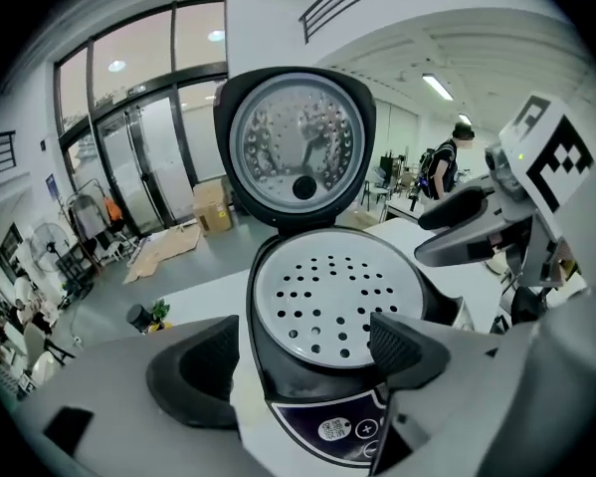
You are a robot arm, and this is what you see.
Query: which one closer to camera, pixel (380, 199) or pixel (277, 206)?
Result: Pixel (277, 206)
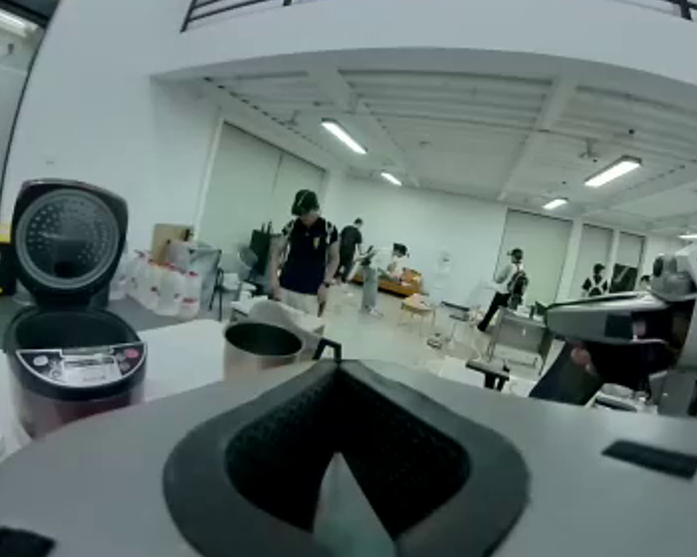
Query: which one closer to camera, the cooker at (76, 364) or pixel (514, 360)?
Result: The cooker at (76, 364)
